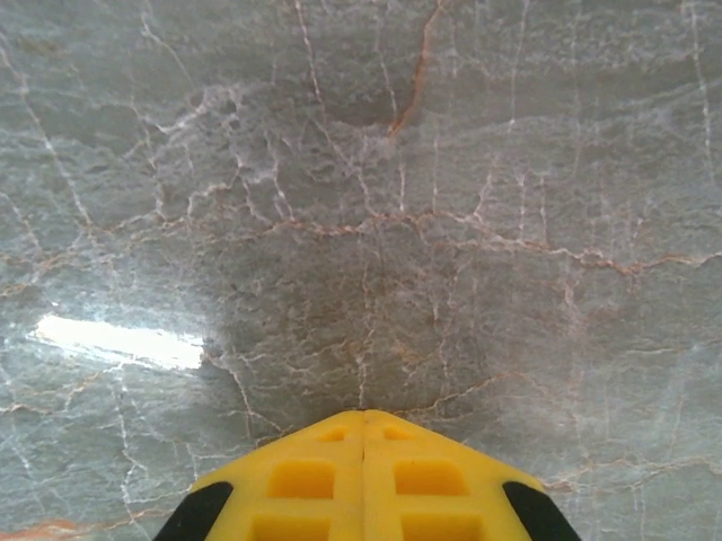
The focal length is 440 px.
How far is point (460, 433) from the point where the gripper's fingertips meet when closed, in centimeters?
2.1

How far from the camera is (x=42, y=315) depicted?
8.0cm

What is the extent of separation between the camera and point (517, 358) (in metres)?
0.09

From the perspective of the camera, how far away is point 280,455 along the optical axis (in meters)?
0.07

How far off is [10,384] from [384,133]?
0.279 ft

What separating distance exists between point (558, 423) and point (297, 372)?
0.06 metres

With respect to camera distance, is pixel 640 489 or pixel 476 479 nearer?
pixel 476 479

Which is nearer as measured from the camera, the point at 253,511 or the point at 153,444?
the point at 253,511

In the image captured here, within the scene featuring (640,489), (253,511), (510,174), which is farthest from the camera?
(640,489)

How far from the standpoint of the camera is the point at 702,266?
0.09m

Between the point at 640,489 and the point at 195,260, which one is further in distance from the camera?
the point at 640,489

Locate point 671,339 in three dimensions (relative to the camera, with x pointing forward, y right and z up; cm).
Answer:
(9.2, 6.5, -1.5)

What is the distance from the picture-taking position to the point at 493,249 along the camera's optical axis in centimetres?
8.3

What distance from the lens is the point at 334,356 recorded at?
8.7cm

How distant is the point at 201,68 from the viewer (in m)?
0.07

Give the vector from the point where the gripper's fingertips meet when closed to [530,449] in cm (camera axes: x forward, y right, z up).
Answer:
(0.6, 3.7, -0.6)

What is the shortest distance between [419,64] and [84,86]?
5.3 cm

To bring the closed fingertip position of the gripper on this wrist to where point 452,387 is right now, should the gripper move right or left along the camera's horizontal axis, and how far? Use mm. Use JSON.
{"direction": "right", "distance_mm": 18}

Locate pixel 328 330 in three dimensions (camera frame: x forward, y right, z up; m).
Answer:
(0.086, -0.007, -0.012)

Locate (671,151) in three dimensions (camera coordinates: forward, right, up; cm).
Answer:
(7.9, 5.6, 2.1)

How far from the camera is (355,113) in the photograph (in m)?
0.07

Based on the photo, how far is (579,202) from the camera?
81 millimetres

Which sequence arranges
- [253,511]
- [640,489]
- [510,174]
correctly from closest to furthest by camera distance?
[253,511] → [510,174] → [640,489]

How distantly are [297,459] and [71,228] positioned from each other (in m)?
0.06

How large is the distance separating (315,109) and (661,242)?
70mm

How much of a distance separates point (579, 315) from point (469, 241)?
2.9 cm

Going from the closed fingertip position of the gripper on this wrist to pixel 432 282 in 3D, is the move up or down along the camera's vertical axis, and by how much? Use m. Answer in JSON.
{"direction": "up", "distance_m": 0.032}
